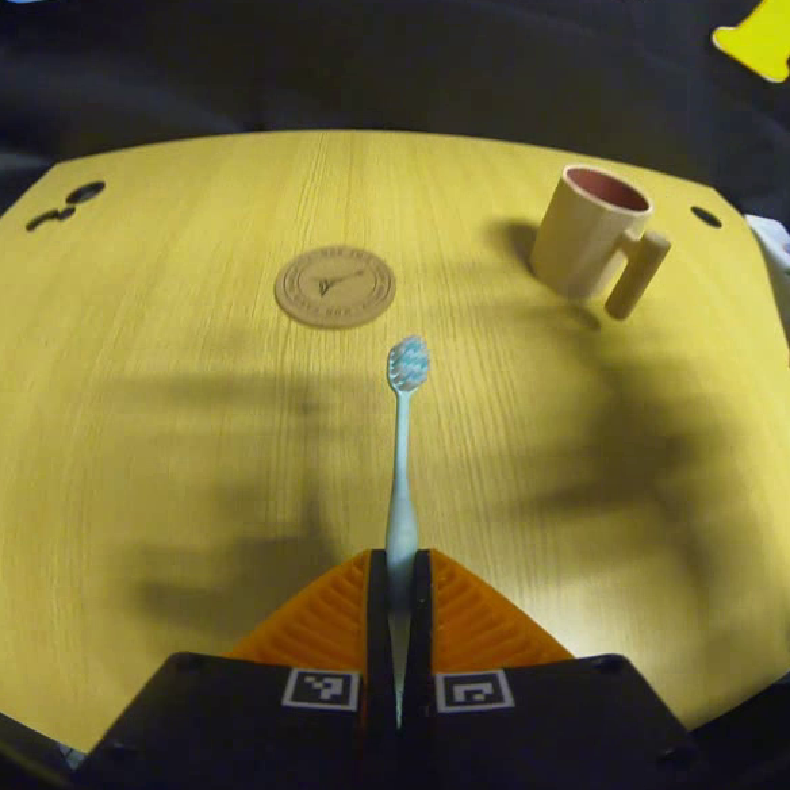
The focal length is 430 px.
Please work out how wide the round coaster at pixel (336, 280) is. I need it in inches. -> To fit around the round coaster at pixel (336, 280), the fingers should spread 3.6 in.
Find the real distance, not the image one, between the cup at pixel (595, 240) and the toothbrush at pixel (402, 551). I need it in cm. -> From the cup at pixel (595, 240) to the toothbrush at pixel (402, 551) it is 26.9 cm.
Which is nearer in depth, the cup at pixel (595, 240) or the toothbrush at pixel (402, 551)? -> Of the cup at pixel (595, 240) and the toothbrush at pixel (402, 551), the lower depth value goes to the toothbrush.
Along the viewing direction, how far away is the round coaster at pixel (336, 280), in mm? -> The estimated depth of the round coaster at pixel (336, 280) from the camera is 321 mm.
